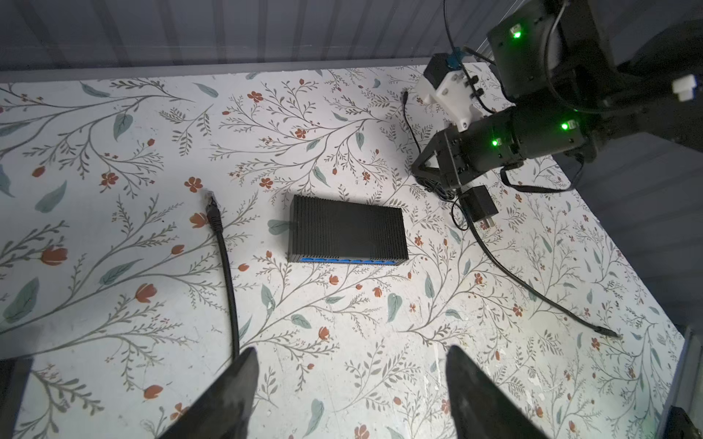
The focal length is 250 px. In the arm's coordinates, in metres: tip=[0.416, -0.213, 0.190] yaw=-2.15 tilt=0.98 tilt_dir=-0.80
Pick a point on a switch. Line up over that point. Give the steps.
Switch: pixel (346, 228)
Where the gripper would land: (292, 359)
Gap right in the picture ≈ 0.045 m
Gap up in the picture ≈ 0.126 m
Picture right, in the arm's axes = (cos(yaw), sin(yaw)) = (cos(-2.15), sin(-2.15)) = (-0.547, -0.837)
Picture up, in the arm's axes = (-sin(yaw), cos(yaw)) = (0.837, -0.547)
Move = gap right × picture right + gap up × picture up = 0.045 × (-0.547, -0.837) + 0.126 × (0.837, -0.547) = (0.081, -0.107) m
New position = tip + move = (0.416, -0.213) + (0.081, -0.107) = (0.497, -0.320) m
Distance to move = √(0.081² + (-0.107)²) = 0.134 m
Lined up before moving (within 0.02 m)? 0.134 ≥ 0.02, so no
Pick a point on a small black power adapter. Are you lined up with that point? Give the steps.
Small black power adapter: pixel (479, 205)
Where the gripper would land: (292, 359)
Gap right in the picture ≈ 0.266 m
Gap up in the picture ≈ 0.199 m
Picture right, in the arm's axes = (cos(yaw), sin(yaw)) = (cos(-2.15), sin(-2.15)) = (-0.547, -0.837)
Picture up, in the arm's axes = (-sin(yaw), cos(yaw)) = (0.837, -0.547)
Move = gap right × picture right + gap up × picture up = 0.266 × (-0.547, -0.837) + 0.199 × (0.837, -0.547) = (0.021, -0.331) m
New position = tip + move = (0.416, -0.213) + (0.021, -0.331) = (0.437, -0.544) m
Distance to move = √(0.021² + (-0.331)²) = 0.332 m
Lined up (within 0.02 m)? 0.332 ≥ 0.02, so no
